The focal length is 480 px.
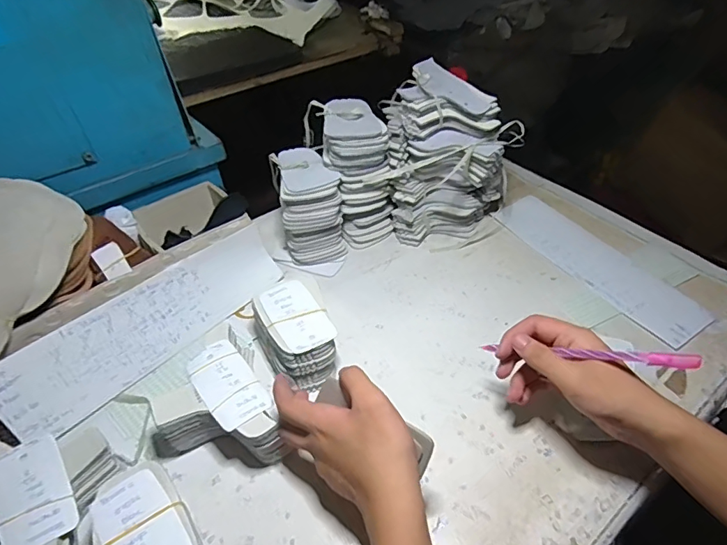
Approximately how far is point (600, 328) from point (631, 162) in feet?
4.338

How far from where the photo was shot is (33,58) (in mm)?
507

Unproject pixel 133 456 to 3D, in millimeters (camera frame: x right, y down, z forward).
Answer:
(-223, 181, 492)

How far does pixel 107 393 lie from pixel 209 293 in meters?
0.151

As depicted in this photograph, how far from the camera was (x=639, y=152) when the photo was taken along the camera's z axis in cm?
155.8

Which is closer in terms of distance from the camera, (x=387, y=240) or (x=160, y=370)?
(x=160, y=370)

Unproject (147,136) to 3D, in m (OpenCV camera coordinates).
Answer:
(-0.262, -0.166, 0.612)

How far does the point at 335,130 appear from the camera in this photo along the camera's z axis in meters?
0.597

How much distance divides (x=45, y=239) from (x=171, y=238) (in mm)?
135

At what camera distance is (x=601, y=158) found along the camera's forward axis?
1.703 meters

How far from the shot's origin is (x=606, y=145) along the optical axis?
65.23 inches

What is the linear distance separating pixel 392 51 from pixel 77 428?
0.817m

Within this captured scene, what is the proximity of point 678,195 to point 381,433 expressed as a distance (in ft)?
5.175

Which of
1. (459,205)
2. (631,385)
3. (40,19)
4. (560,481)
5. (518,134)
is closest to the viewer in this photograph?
(631,385)

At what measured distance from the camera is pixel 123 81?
56.6 centimetres

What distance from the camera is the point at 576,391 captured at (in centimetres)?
37.6

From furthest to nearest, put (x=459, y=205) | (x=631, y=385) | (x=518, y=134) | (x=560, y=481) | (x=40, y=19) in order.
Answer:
(x=459, y=205) → (x=518, y=134) → (x=40, y=19) → (x=560, y=481) → (x=631, y=385)

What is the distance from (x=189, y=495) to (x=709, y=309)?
0.633 m

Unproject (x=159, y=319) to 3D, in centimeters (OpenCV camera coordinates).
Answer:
(-23.3, 5.4, 57.7)

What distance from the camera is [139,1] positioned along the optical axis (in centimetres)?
52.7

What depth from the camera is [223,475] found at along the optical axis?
0.471 metres

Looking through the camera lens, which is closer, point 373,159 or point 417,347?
point 417,347
